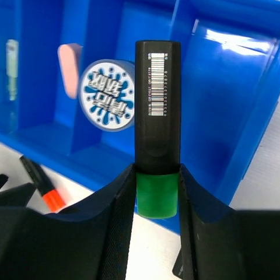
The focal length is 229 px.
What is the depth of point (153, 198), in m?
0.137
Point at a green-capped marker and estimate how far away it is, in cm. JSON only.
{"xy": [157, 105], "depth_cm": 12.6}
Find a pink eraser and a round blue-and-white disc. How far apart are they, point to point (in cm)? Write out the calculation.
Pink eraser: pixel (69, 67), depth ≈ 24.5 cm
Round blue-and-white disc: pixel (106, 94), depth ≈ 20.2 cm
Offset across the image ≈ 6.5 cm
Depth offset = 24.5 - 20.2 = 4.3 cm
Total distance = √(offset across the image² + depth offset²) = √(6.5² + 4.3²) = 7.8 cm
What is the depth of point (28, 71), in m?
0.261
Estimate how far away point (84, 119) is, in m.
0.257
